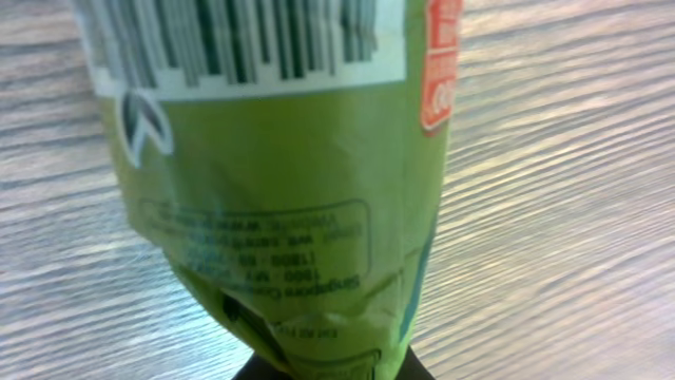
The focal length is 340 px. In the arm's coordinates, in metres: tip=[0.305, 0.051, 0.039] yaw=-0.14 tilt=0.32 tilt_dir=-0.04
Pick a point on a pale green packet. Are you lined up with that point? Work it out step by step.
Pale green packet: pixel (320, 175)
Where the gripper would land: (298, 234)
Offset right in the picture ≈ -0.007 m, ignoring height (the point only appears right of the landing spot because of the viewpoint)
Offset up in the picture ≈ 0.048 m
Picture right, in the arm's axes = (cos(yaw), sin(yaw)) = (cos(-0.14), sin(-0.14)) = (0.990, -0.140)
Picture up, in the arm's axes = (-sin(yaw), cos(yaw)) = (0.140, 0.990)
Move = offset right * picture right + offset up * picture up = -0.007 * (0.990, -0.140) + 0.048 * (0.140, 0.990) = (0.000, 0.049) m
Goal = tip + move = (0.305, 0.051) + (0.000, 0.049) = (0.305, 0.100) m
Length of the move = sqrt(0.000^2 + 0.049^2) = 0.049 m
Lined up (within 0.02 m)? 0.049 >= 0.02, so no
